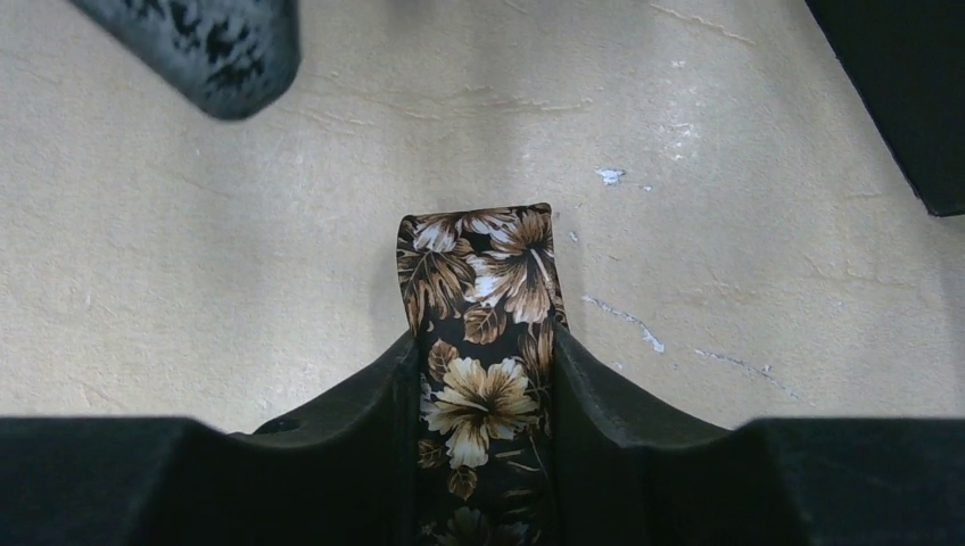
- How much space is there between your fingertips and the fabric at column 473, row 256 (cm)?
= 3.5
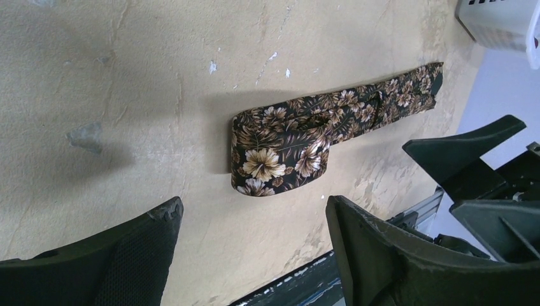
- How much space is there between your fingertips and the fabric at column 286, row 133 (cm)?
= 5.8
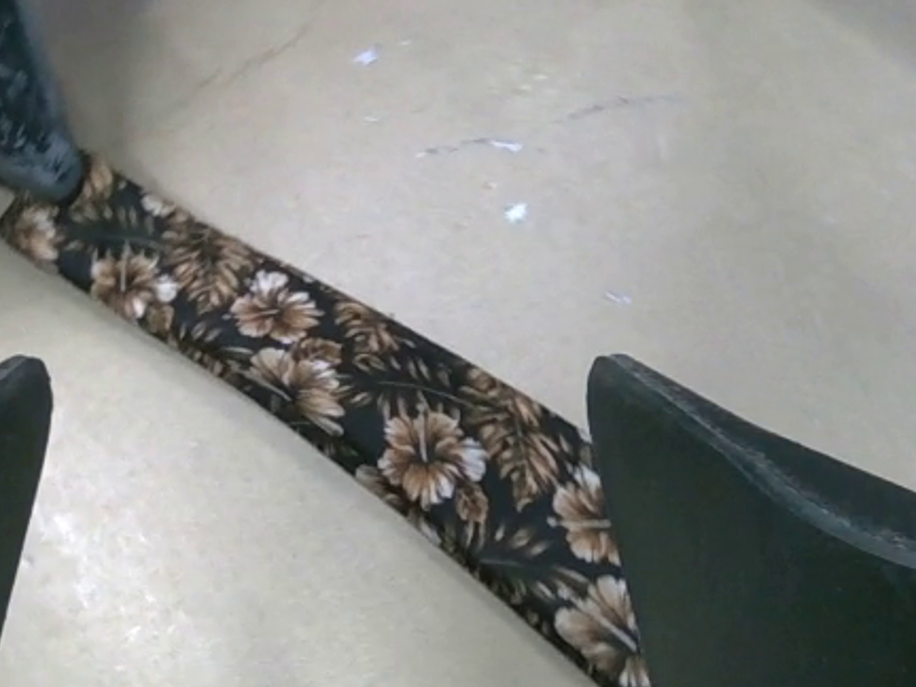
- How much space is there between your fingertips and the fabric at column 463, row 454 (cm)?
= 8.7
